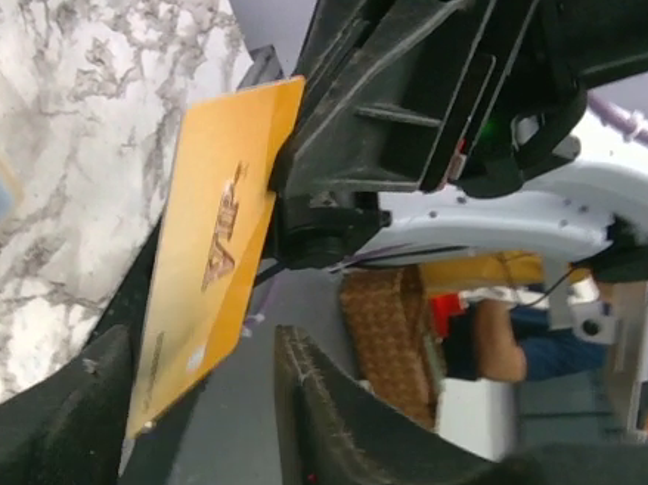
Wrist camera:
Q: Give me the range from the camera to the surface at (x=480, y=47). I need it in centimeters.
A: 22.9 cm
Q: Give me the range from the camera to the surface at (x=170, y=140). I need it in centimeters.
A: 51.2 cm
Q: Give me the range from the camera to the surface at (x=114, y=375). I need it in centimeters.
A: 11.4 cm
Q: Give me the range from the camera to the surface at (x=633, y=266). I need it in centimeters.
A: 54.6 cm
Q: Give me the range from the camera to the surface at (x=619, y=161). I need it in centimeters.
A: 42.7 cm
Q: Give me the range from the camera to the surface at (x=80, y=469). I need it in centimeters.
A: 8.8 cm
